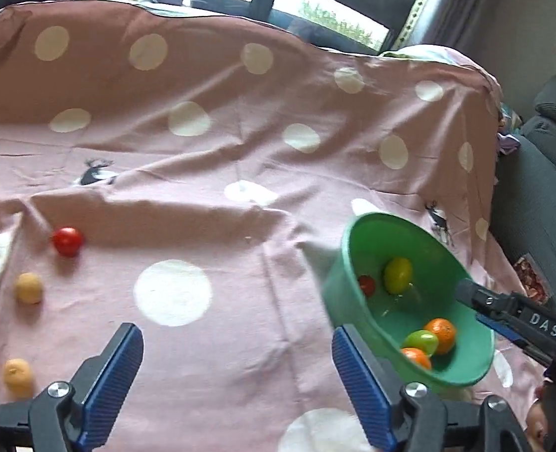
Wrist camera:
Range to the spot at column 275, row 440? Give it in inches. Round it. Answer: 7 in
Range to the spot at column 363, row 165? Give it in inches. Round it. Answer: 22 in
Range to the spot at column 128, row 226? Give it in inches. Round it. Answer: 11 in
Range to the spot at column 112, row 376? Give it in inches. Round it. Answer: 3 in
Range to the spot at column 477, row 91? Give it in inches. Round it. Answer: 22 in
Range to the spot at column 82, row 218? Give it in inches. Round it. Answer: 10 in
